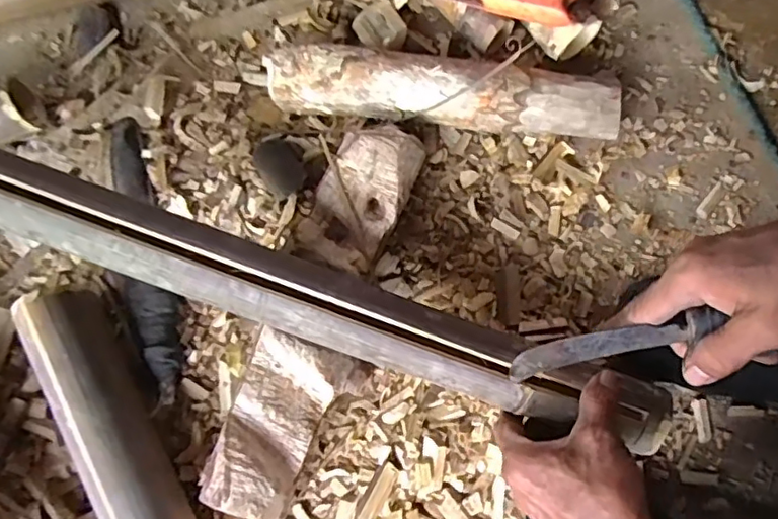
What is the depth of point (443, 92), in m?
0.534
